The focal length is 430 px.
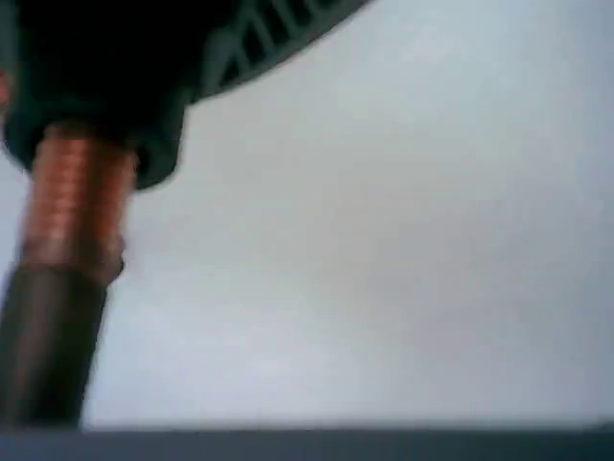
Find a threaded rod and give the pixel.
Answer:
(70, 250)

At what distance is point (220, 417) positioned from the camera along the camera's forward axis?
0.216 meters

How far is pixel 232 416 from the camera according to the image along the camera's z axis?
21.6 cm
